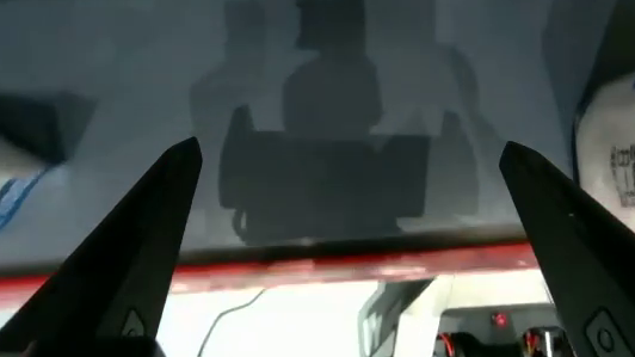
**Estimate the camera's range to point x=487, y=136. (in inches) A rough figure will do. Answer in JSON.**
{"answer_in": 7}

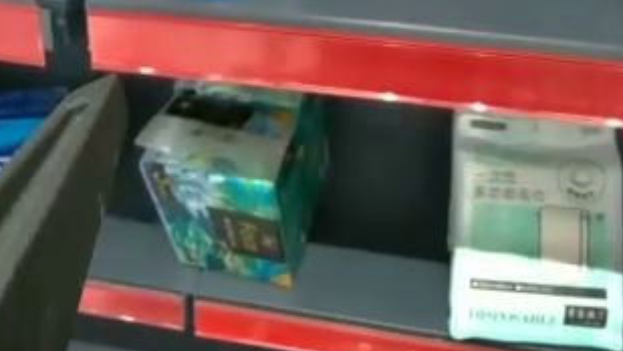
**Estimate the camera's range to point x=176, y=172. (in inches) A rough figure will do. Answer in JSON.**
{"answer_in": 24}

